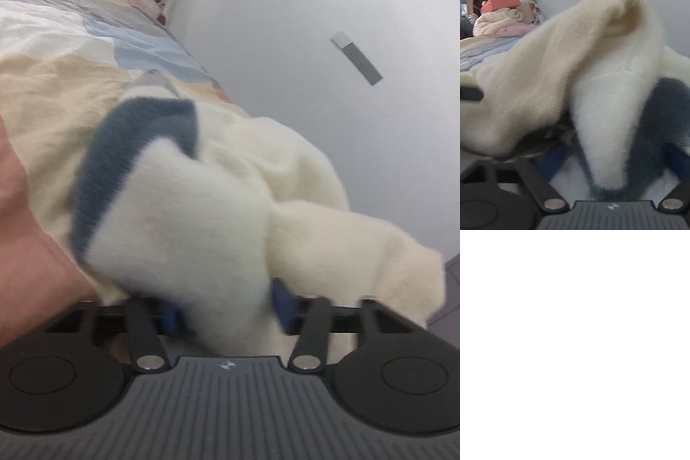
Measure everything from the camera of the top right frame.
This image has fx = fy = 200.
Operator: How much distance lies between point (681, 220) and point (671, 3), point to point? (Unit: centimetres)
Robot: About 148.0 centimetres
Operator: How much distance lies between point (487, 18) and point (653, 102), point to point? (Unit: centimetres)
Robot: About 191.6 centimetres
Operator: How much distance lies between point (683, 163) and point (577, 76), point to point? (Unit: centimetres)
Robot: About 9.9 centimetres
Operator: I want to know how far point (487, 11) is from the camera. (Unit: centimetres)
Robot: About 159.9 centimetres
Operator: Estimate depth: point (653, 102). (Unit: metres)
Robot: About 0.137 metres
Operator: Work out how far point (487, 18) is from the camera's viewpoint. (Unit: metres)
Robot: About 1.590 metres
